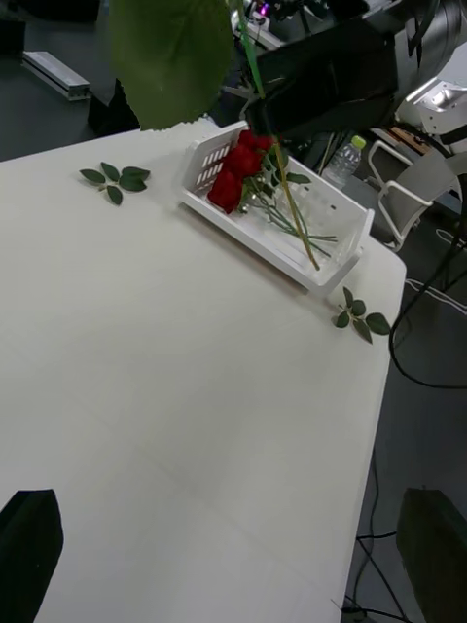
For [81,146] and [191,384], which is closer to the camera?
[191,384]

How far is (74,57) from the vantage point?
273.0cm

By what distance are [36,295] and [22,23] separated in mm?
2685

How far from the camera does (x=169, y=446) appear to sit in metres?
0.427

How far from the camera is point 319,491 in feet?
1.550

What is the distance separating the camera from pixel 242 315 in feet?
2.035

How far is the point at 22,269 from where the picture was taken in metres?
0.494

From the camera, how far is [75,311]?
19.21 inches

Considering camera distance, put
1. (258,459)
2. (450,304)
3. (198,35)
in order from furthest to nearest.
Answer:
(450,304)
(258,459)
(198,35)

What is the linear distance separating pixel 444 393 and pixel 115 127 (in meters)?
2.129

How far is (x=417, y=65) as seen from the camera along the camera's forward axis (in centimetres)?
27.2

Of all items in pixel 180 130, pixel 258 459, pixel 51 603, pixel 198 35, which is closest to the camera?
pixel 198 35

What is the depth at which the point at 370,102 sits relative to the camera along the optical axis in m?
0.265

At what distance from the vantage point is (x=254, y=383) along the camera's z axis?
0.539m

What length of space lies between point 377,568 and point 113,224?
146.7 centimetres

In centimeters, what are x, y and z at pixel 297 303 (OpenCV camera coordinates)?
(12.2, -1.6, 70.7)

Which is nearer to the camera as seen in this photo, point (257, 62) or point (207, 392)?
point (257, 62)

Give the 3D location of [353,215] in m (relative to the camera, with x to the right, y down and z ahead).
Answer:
(0.276, -0.217, 0.859)

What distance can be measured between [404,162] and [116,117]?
1596mm

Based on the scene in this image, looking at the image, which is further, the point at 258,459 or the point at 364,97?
the point at 258,459

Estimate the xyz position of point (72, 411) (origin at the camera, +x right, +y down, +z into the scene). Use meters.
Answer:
(-0.170, 0.106, 0.406)

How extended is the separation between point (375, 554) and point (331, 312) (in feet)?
3.720

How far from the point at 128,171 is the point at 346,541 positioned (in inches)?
27.47
